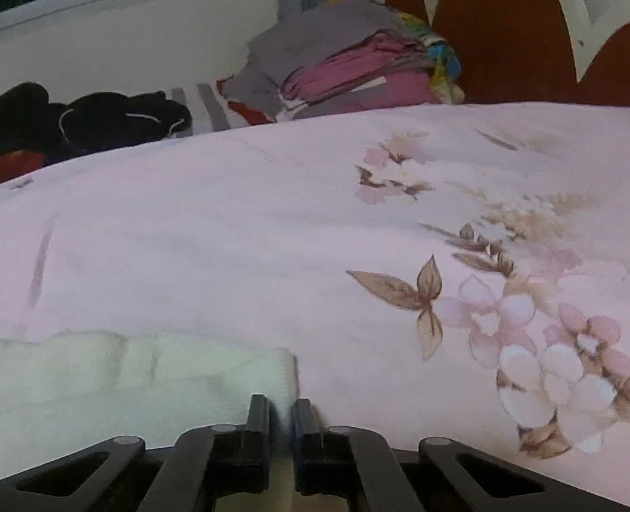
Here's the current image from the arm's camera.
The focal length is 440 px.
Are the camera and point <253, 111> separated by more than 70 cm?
Yes
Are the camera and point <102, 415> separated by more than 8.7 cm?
Yes
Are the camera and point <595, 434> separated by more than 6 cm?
Yes
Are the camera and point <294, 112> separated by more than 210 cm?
No
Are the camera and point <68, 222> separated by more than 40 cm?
No
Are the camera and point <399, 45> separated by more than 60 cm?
Yes
